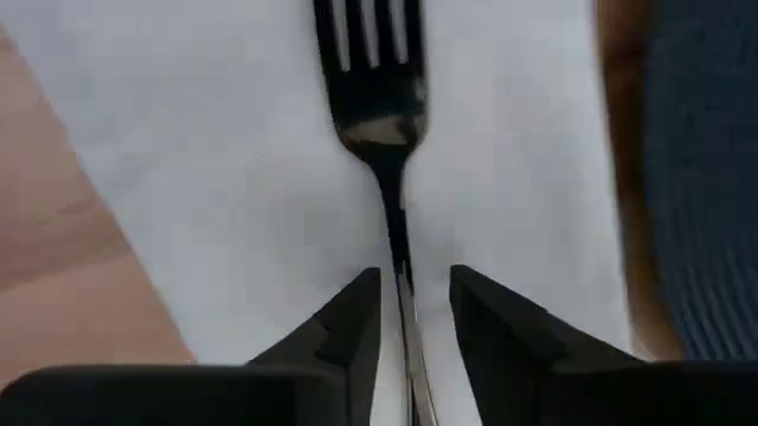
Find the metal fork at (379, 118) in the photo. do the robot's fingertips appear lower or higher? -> lower
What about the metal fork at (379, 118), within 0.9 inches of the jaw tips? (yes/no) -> no
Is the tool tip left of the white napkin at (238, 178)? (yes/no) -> no
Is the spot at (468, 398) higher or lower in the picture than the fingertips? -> lower
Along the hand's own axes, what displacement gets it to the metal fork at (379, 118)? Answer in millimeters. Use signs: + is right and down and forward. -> -11, -45, 9
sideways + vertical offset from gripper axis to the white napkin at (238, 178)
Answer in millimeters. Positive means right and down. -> -52, -28
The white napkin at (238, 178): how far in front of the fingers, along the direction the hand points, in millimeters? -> 11
